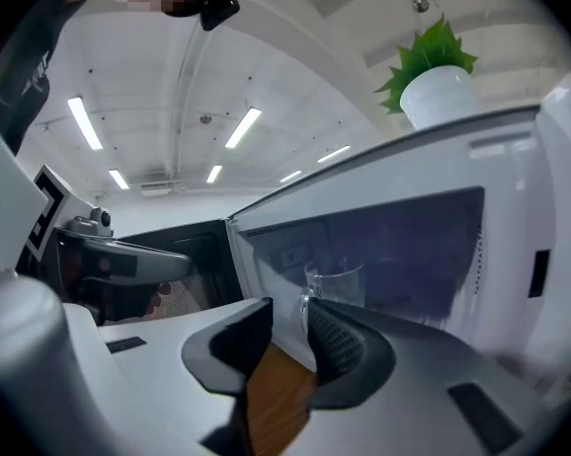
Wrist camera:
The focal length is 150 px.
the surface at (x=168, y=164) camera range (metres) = 3.8
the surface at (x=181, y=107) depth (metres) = 2.1
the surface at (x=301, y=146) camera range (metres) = 5.4
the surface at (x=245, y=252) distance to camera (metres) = 0.3
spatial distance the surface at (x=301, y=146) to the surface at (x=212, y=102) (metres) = 3.7
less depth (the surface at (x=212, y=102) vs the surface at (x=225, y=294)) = surface at (x=225, y=294)
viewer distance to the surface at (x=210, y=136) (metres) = 3.7
